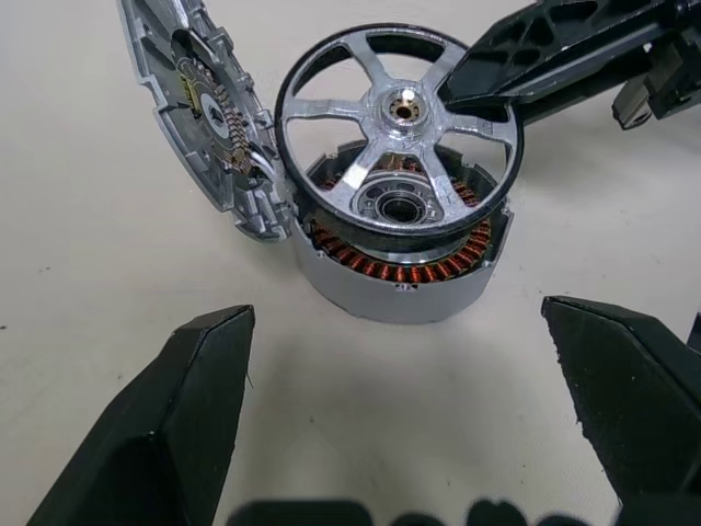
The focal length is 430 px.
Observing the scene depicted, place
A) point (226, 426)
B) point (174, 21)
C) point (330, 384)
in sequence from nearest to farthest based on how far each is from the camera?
point (226, 426), point (174, 21), point (330, 384)

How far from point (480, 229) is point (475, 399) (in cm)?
6.1

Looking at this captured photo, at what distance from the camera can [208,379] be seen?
75 millimetres

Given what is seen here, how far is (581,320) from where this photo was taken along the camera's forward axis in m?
0.090

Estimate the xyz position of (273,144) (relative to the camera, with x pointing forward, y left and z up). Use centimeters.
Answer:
(15.1, 2.7, 4.2)

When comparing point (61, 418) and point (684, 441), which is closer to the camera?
point (684, 441)

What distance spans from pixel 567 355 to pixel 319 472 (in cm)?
8.2

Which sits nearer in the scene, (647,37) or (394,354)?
(647,37)

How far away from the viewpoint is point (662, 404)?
2.60 inches

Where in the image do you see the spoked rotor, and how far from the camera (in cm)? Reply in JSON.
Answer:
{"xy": [399, 141], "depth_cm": 12.9}

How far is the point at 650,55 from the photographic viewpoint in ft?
0.441

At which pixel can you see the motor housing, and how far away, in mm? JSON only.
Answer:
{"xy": [403, 263], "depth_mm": 145}

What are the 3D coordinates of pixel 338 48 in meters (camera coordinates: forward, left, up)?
(0.136, 0.004, 0.068)

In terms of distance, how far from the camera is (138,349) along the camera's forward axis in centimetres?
15.4

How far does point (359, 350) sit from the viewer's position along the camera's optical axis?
160mm

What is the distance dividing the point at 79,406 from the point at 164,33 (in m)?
0.118

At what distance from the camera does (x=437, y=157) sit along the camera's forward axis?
0.427ft

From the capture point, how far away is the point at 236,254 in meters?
0.182

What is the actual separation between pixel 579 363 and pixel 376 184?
0.078 meters
